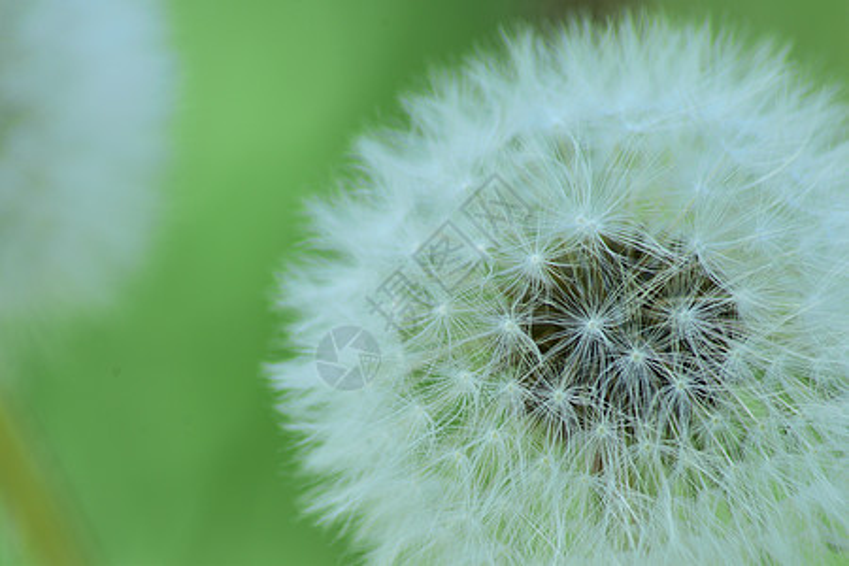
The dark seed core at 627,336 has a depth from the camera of 11.8 cm.
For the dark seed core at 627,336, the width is 1.5 cm.
